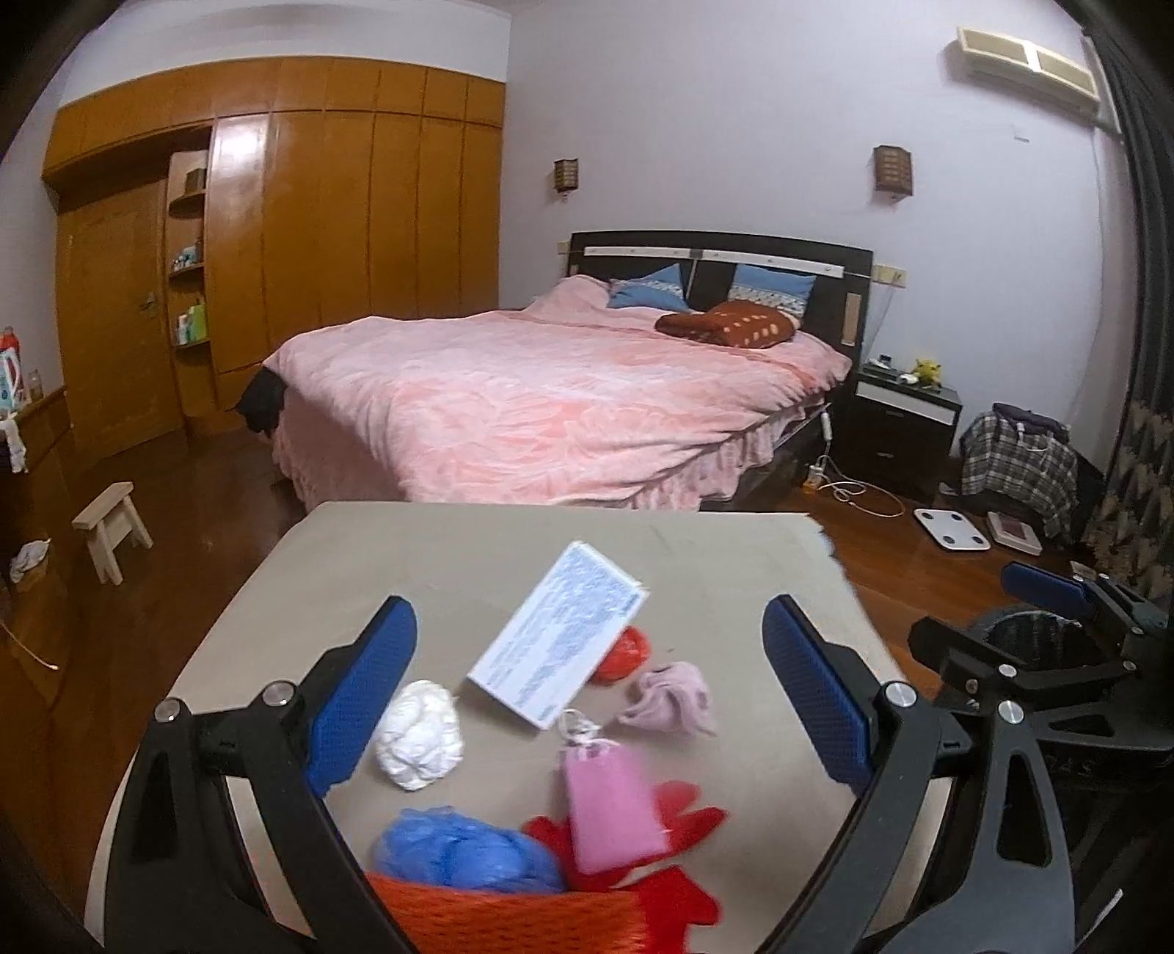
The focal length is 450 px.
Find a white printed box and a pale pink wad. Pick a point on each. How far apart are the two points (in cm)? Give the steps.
White printed box: pixel (559, 643), depth ≈ 24.2 cm
Pale pink wad: pixel (672, 696), depth ≈ 23.1 cm
Offset across the image ≈ 7.0 cm
Depth offset = 24.2 - 23.1 = 1.1 cm
Distance = √(offset across the image² + depth offset²) = √(7.0² + 1.1²) = 7.1 cm
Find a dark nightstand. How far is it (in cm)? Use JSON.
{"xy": [906, 425], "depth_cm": 152.1}
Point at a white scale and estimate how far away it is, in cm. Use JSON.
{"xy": [950, 529], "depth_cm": 134.8}
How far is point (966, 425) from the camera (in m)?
1.597
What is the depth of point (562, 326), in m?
1.755
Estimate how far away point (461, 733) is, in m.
0.238
